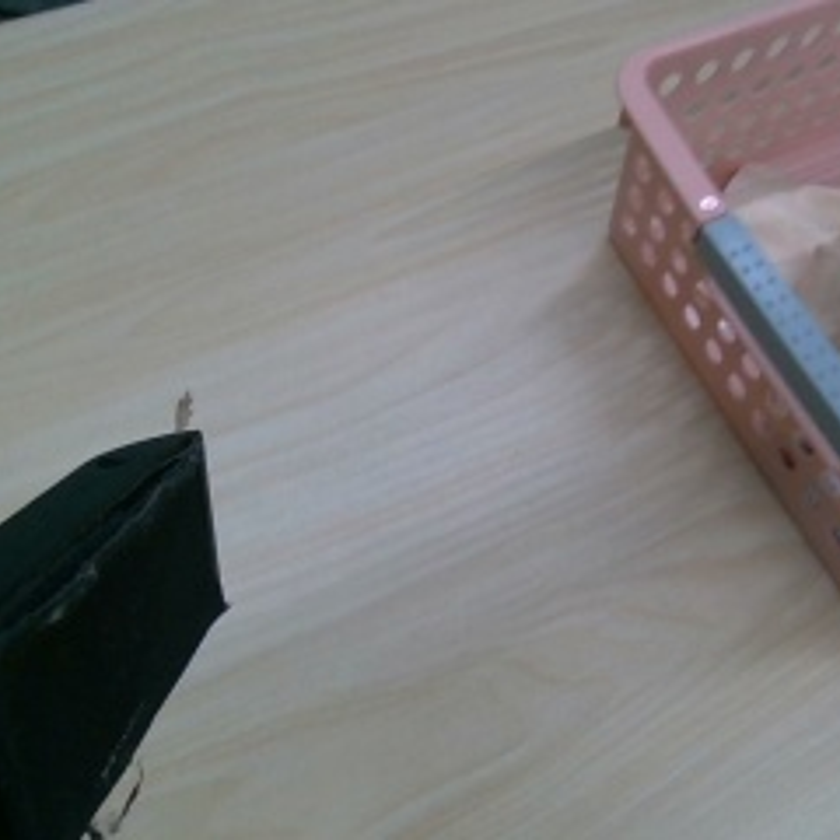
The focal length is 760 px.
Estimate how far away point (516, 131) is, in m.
0.334
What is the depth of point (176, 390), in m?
0.276
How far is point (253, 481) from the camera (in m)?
0.264
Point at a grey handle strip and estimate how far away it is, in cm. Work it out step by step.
Location: (796, 348)
Edge pixels: (766, 360), (817, 323)
Apparent span = √((817 - 766)² + (360 - 323)²) = 63 px
True span ≈ 1.6 cm
Depth = focal length × true span / apparent span = 760 × 1.6 / 63 = 19.3 cm
